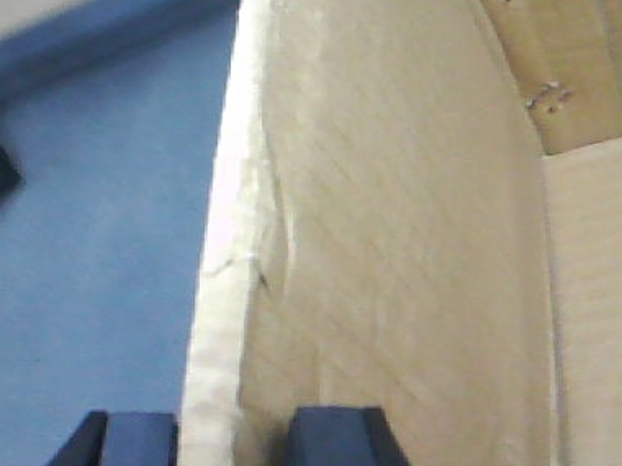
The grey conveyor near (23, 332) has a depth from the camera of 60.8 centimetres.
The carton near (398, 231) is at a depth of 18.3 centimetres.
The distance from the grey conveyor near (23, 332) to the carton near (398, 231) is 49.5 centimetres.
